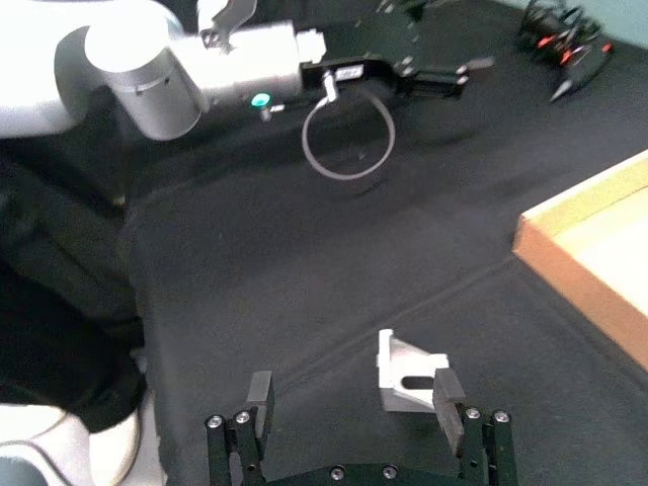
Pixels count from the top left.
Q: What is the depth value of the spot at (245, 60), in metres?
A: around 0.293 m
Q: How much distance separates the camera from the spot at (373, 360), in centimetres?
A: around 26.4 cm
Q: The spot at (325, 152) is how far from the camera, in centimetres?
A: around 42.4 cm
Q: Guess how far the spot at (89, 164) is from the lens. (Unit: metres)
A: around 0.717 m
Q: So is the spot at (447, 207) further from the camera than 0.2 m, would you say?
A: yes
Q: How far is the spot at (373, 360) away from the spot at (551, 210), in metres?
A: around 0.163 m
